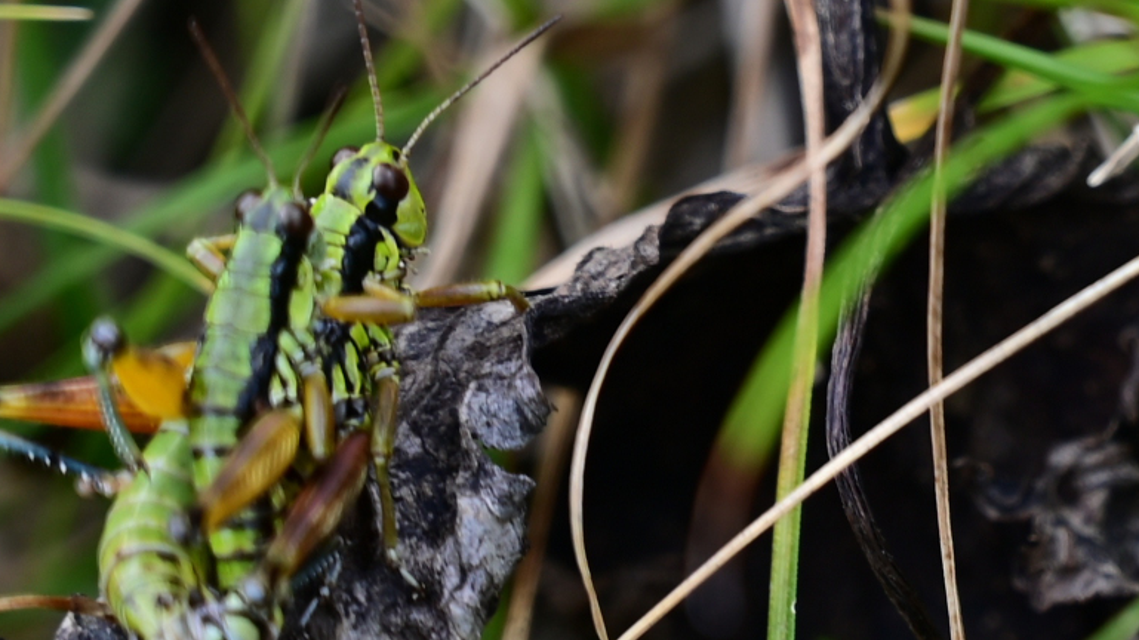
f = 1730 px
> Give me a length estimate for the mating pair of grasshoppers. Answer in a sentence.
It's about 4.2 centimeters long.
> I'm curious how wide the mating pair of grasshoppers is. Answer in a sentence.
I'd put it at 2.0 centimeters.
